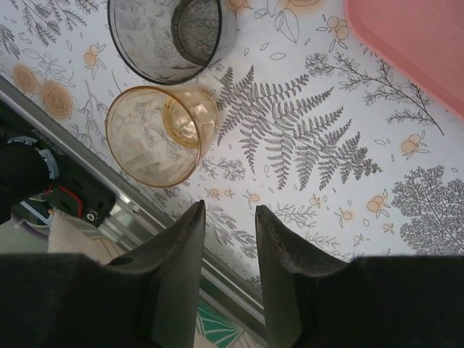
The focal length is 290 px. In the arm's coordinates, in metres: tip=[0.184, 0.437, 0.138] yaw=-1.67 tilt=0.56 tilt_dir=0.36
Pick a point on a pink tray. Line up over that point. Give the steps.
Pink tray: at (417, 34)
Going straight down, the gripper lands at: (268, 146)
Gap right in the picture ≈ 0.103 m
Gap up in the picture ≈ 0.091 m
Picture right, in the arm's axes = (cos(yaw), sin(yaw)) = (cos(-1.67), sin(-1.67)) = (-0.099, -0.995)
Picture up, in the arm's axes = (-sin(yaw), cos(yaw)) = (0.995, -0.099)
Move = gap right * picture right + gap up * picture up = 0.103 * (-0.099, -0.995) + 0.091 * (0.995, -0.099) = (0.080, -0.111) m
Target = tip + move = (0.184, 0.437) + (0.080, -0.111) = (0.264, 0.326) m
Distance to move = sqrt(0.080^2 + (-0.111)^2) = 0.137 m
Lined up before moving (within 0.02 m)? 0.137 >= 0.02, so no
